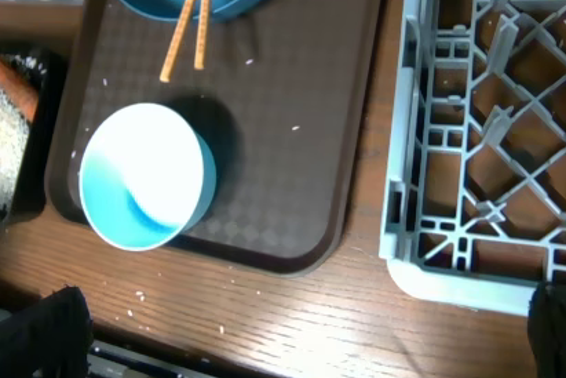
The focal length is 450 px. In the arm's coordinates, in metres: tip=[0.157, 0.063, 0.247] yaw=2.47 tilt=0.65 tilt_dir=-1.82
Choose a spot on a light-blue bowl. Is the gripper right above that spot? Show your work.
Light-blue bowl: pixel (148, 170)
Spot straight below the gripper: (399, 259)
Error right in the image ~ -0.224 m
Error up in the image ~ 0.073 m
Image right, in the arm's axes = (cos(yaw), sin(yaw)) = (cos(2.47), sin(2.47)) = (-0.783, 0.622)
Image up, in the arm's axes = (-sin(yaw), cos(yaw)) = (-0.622, -0.783)
Move = error right * image right + error up * image up = -0.224 * (-0.783, 0.622) + 0.073 * (-0.622, -0.783) = (0.130, -0.196) m
Target = tip + move = (0.157, 0.063) + (0.130, -0.196) = (0.287, -0.133) m
Distance to move = sqrt(0.130**2 + (-0.196)**2) = 0.235 m
Lined up (within 0.02 m)? 0.235 >= 0.02, so no
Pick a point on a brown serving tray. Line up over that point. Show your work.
Brown serving tray: pixel (270, 108)
Spot straight below the gripper: (399, 259)
Error right in the image ~ -0.108 m
Error up in the image ~ 0.123 m
Image right, in the arm's axes = (cos(yaw), sin(yaw)) = (cos(2.47), sin(2.47)) = (-0.783, 0.622)
Image up, in the arm's axes = (-sin(yaw), cos(yaw)) = (-0.622, -0.783)
Move = error right * image right + error up * image up = -0.108 * (-0.783, 0.622) + 0.123 * (-0.622, -0.783) = (0.008, -0.163) m
Target = tip + move = (0.157, 0.063) + (0.008, -0.163) = (0.165, -0.100) m
Distance to move = sqrt(0.008**2 + (-0.163)**2) = 0.163 m
Lined up already (within 0.02 m)? 0.163 >= 0.02, so no
